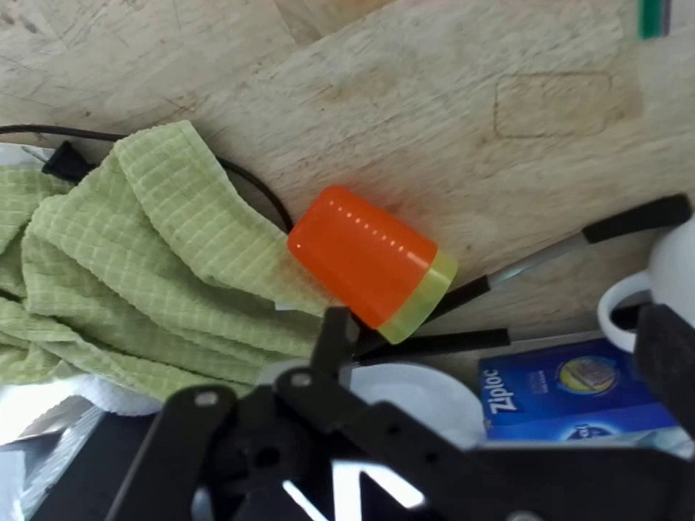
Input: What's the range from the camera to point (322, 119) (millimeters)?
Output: 364 millimeters.
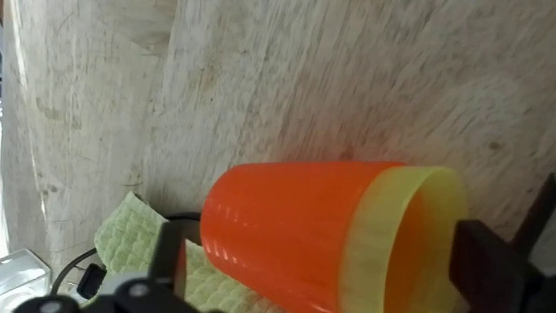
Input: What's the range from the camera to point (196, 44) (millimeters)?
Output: 274 millimeters.
